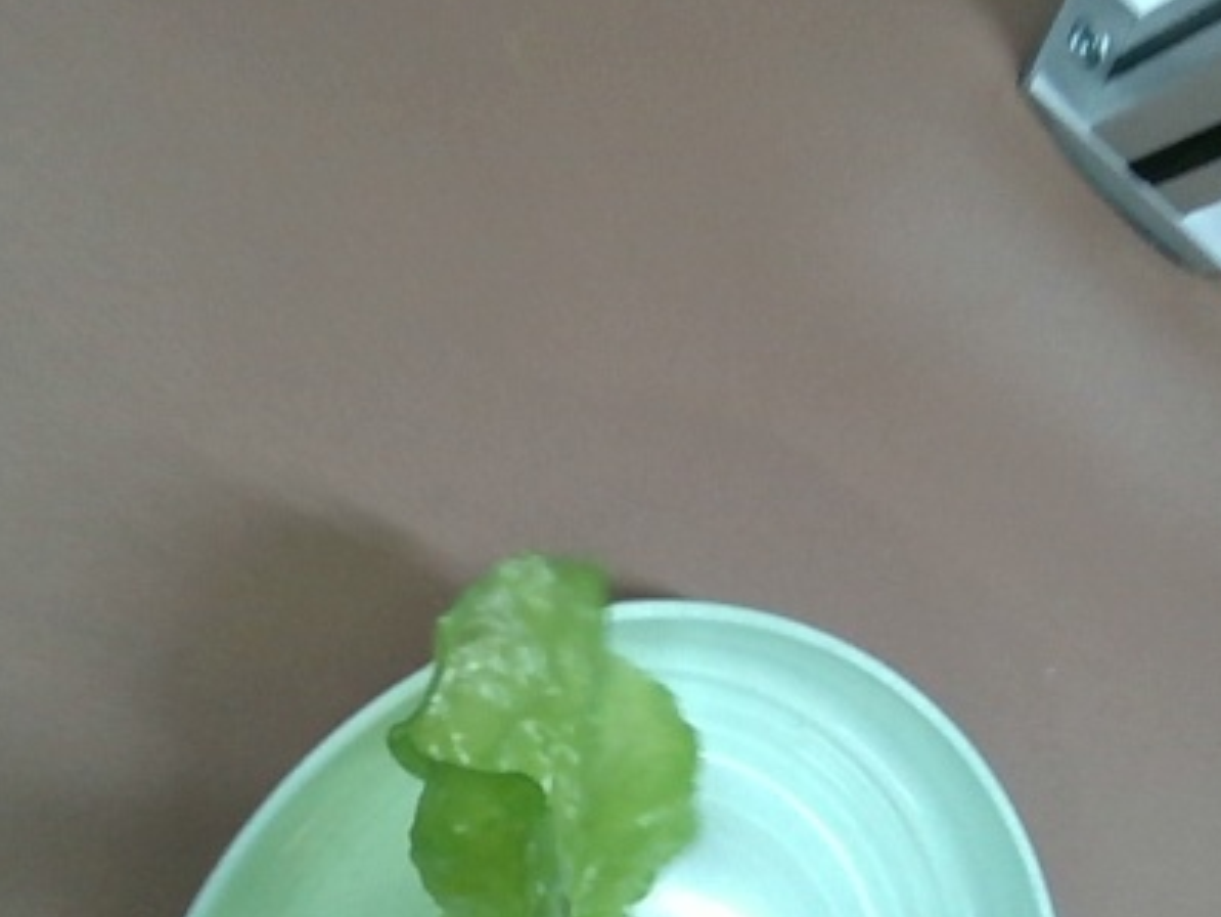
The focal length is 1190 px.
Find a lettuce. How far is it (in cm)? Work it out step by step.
Pixel: (550, 752)
Edges: (422, 791), (694, 818)
Size in pixels = √((694 - 422)² + (818 - 791)²) = 273 px
Physical size ≈ 3.9 cm
Distance = focal length · physical size / size in pixels = 1190 · 3.9 / 273 = 17.0 cm
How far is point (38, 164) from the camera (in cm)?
20.8
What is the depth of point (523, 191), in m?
0.243
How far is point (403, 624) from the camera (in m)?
0.232
